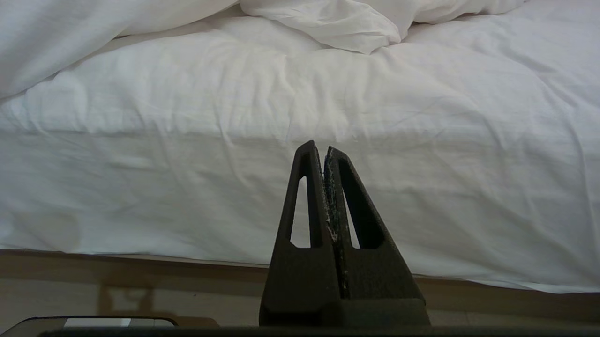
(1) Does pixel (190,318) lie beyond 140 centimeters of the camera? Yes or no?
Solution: no
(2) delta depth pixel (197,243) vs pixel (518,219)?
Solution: Pixel (197,243) is farther by 9.3 centimeters.
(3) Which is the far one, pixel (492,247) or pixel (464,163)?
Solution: Pixel (492,247) sits farther back.
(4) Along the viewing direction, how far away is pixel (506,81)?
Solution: Roughly 32.9 centimeters from the viewpoint.
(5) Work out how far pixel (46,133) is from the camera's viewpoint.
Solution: I'd estimate 35.3 centimeters.
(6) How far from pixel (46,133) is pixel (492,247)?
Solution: Estimated: 54.8 centimeters.
